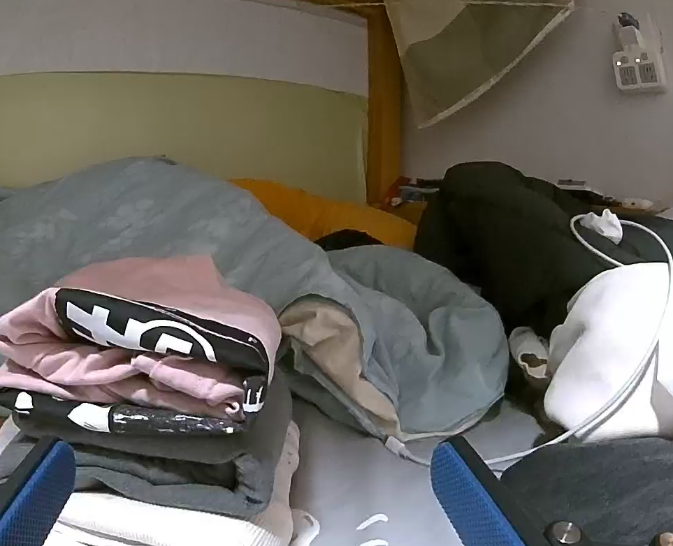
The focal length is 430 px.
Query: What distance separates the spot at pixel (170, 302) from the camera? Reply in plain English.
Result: Roughly 22.5 cm from the viewpoint.
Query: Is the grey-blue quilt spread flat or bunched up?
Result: Bunched up and rumpled
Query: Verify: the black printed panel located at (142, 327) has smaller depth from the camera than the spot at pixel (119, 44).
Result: Yes
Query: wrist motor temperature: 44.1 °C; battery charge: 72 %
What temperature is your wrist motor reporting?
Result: My wrist motor is reporting 44.1 °C.
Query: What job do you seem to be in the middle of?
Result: Probably folding and stacking clothes
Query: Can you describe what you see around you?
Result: I'm looking at a cluttered bed with a rumpled grey-blue quilt and a stack of clothes at the front left, topped by a pink garment. On the right are a black padded item, something soft and white, and a long white cable. Behind them are a wooden post, a pale wall and a white plug adapter high on the right, and the two blue pads of my gripper show at the bottom.
